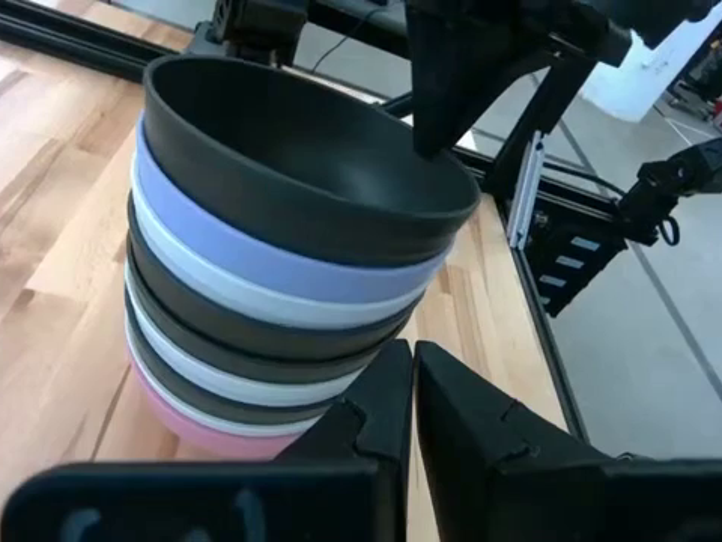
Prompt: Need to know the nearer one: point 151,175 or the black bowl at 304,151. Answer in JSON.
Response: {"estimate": "point 151,175"}

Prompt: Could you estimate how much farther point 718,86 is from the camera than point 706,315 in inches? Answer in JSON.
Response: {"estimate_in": 76.8}

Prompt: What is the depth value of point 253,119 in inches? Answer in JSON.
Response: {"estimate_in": 9.7}

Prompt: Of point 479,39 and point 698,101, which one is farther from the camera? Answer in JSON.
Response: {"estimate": "point 698,101"}

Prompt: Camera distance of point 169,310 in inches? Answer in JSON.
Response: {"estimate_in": 7.8}

